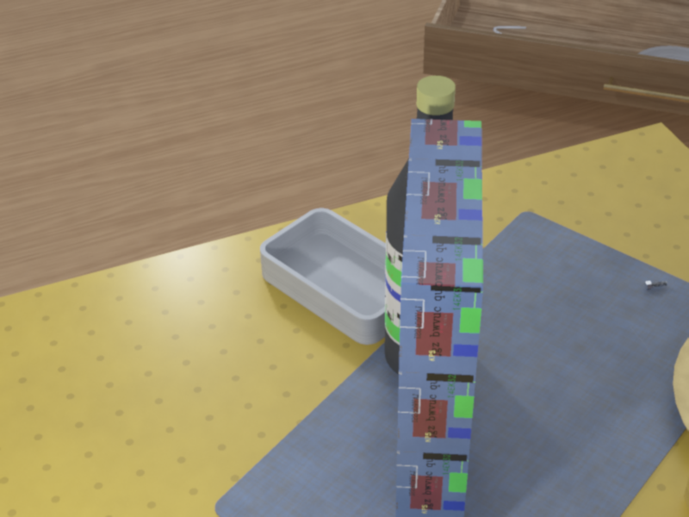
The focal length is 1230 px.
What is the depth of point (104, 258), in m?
2.217
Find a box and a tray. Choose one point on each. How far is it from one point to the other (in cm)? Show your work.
Box: pixel (439, 316), depth ≈ 81.7 cm
Tray: pixel (331, 272), depth ≈ 124.6 cm
Difference across the image ≈ 8.1 cm
Depth difference = 124.6 - 81.7 = 42.9 cm
Straight-line distance = sqrt(difference across the image^2 + depth difference^2) = sqrt(8.1^2 + 42.9^2) = 43.7 cm
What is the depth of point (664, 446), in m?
1.076
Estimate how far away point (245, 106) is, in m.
2.571
